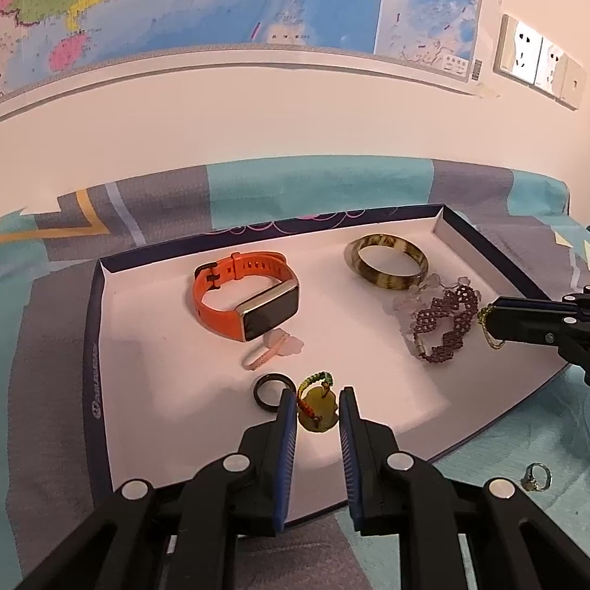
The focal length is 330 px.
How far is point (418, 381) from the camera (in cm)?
18.6
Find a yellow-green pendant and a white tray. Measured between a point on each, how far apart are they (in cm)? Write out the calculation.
Yellow-green pendant: at (321, 412), depth ≈ 12.7 cm
White tray: at (105, 376), depth ≈ 15.1 cm
Gap in the image plane ≈ 11.5 cm
Depth gap = 15.1 − 12.7 = 2.4 cm
Straight-line distance = √(gap in the image plane² + depth gap²) = √(11.5² + 2.4²) = 11.7 cm
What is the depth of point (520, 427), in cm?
16.8
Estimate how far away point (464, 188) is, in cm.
38.4
